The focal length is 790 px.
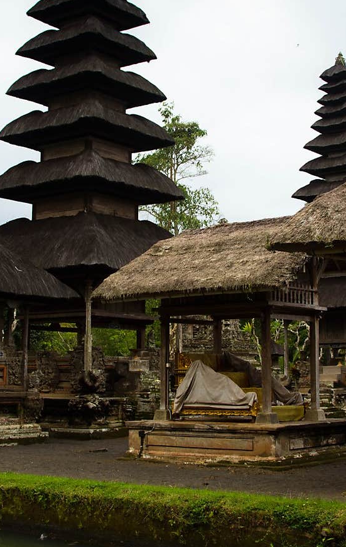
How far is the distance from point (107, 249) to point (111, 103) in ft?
20.5

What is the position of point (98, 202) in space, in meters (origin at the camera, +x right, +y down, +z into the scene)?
(-2.26, -2.15, 24.05)

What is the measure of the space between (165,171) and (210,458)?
24875 mm

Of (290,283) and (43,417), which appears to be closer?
(290,283)

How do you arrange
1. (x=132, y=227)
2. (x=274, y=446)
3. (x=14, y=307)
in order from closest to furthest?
1. (x=274, y=446)
2. (x=14, y=307)
3. (x=132, y=227)

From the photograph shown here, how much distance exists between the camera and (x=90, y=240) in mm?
21363

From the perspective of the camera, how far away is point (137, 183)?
23.8 metres

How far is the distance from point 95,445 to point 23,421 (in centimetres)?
181

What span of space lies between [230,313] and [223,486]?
441 cm

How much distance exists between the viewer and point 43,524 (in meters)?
9.77

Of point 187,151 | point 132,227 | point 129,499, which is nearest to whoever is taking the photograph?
point 129,499

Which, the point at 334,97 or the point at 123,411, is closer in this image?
the point at 123,411

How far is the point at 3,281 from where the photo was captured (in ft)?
57.6

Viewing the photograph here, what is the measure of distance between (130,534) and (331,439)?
712cm

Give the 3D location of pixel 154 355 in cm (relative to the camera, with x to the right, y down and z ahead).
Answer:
(-55, 239, 2329)

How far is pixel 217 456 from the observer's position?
13.8 metres

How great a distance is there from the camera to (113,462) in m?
14.3

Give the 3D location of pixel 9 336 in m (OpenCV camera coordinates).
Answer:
(-4.42, 1.69, 21.48)

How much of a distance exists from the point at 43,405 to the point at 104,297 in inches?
215

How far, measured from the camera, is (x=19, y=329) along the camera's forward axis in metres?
32.7

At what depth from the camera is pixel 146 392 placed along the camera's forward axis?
22.1 meters

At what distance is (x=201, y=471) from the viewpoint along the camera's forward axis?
12990mm

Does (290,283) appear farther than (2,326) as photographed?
No
